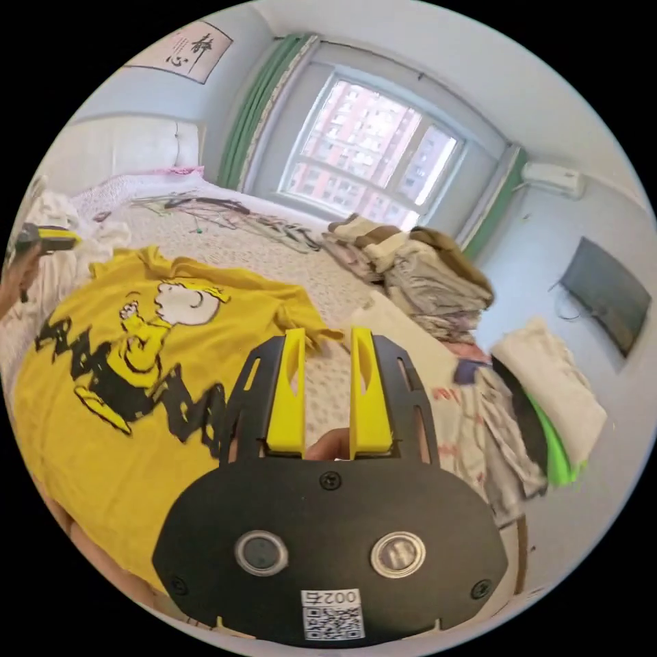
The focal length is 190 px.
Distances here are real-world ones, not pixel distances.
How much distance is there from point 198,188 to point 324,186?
1.684 meters

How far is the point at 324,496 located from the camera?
41mm

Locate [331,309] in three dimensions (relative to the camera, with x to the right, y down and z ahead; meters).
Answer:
(0.003, -0.080, 0.629)

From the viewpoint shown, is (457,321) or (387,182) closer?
(457,321)

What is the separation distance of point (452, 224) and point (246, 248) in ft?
9.175

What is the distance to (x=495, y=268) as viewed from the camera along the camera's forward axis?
194.3 centimetres

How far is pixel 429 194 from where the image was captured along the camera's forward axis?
2.099 m

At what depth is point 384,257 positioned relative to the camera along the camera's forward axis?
0.763 metres

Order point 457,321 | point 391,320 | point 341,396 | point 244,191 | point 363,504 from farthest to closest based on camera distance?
point 244,191 → point 457,321 → point 391,320 → point 341,396 → point 363,504

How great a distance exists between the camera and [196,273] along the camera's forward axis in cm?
47.2

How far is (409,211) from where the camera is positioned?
2.381m

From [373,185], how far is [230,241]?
2404mm

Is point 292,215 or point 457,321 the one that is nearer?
point 457,321

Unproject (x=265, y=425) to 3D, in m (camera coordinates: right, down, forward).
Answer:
(-0.024, 0.033, 0.064)

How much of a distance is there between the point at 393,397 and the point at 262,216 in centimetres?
129.1

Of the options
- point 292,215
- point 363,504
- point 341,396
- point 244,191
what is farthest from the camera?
point 244,191

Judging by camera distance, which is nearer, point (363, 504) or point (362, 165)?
point (363, 504)

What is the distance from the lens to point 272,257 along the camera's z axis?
0.741m

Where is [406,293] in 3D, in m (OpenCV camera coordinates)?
(0.269, -0.143, 0.647)

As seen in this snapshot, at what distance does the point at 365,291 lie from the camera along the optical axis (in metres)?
0.824

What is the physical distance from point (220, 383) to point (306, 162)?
2.815 meters

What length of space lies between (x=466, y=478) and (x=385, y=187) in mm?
3046

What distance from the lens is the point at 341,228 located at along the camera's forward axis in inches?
34.13
